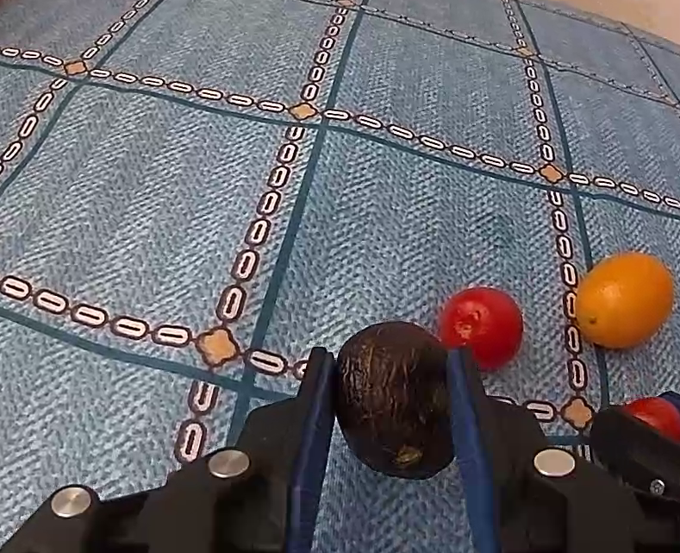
Of the surface at 259,178 and the surface at 331,84, the camera is farther from the surface at 331,84.
Of the surface at 582,488 and the surface at 318,282, the camera is farther from the surface at 318,282.
Of the surface at 410,12 and the surface at 79,149, the camera is farther from the surface at 410,12.
The distance from the camera to the surface at 522,523 is 68 mm.
Between the surface at 318,282 and the surface at 522,523, the distance is 129 mm.
In the real scene, the surface at 79,149 and the surface at 582,488 are separated by 224 mm, point to point.
